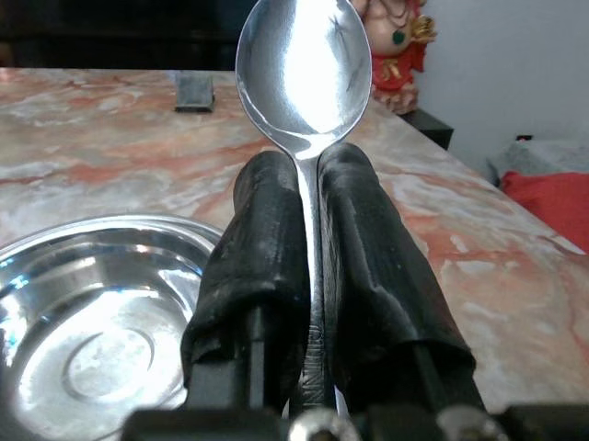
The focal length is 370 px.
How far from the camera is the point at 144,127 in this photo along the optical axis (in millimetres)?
454

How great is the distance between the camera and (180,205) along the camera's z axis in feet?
1.013

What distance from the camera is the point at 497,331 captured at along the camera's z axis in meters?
0.225

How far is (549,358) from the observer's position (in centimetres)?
21.2

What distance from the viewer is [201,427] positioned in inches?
2.01

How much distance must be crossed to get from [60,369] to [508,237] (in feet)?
1.098

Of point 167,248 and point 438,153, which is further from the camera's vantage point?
point 438,153

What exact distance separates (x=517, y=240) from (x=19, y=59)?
3.637 ft

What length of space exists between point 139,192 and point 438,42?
1.049 meters

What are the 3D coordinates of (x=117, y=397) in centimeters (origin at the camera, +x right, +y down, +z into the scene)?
(-8.3, 8.2, 16.5)

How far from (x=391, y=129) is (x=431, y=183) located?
6.15 inches

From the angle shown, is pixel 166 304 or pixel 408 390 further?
pixel 166 304

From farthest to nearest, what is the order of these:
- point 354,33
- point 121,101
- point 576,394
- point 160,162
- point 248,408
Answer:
point 121,101 > point 160,162 > point 576,394 > point 354,33 > point 248,408

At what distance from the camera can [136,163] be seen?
1.219 feet

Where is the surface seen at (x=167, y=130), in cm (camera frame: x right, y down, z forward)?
(-16.1, -10.8, 44.7)

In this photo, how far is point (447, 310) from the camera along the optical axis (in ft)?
0.246

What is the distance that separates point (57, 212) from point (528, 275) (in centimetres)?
37.1

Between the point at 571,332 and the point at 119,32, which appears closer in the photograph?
the point at 571,332

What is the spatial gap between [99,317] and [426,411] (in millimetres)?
187

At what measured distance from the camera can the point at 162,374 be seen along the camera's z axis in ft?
0.569

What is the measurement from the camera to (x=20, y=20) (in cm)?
83.8

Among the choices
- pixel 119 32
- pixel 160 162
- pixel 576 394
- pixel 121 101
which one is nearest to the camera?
pixel 576 394

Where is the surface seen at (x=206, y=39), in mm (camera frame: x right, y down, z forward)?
(-230, -451, 911)
